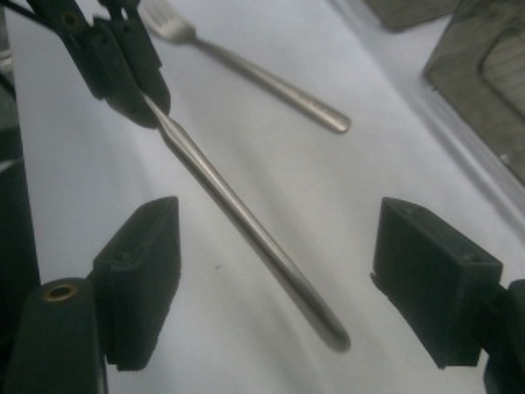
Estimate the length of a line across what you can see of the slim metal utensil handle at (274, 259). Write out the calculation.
Physical size ≈ 14.5 cm
Opposite edges: (144, 97), (346, 348)
Apparent size = √((346 − 144)² + (348 − 97)²) = 322 px
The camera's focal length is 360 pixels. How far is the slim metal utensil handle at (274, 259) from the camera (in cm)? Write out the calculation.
Distance = focal length × physical size ÷ apparent size = 360 × 14.5 ÷ 322 = 16.2 cm
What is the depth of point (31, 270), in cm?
22.2
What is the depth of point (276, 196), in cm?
20.4
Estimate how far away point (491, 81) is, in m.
0.195
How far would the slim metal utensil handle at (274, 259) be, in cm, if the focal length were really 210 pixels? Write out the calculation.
Distance = focal length × physical size ÷ apparent size = 210 × 14.5 ÷ 322 = 9.5 cm
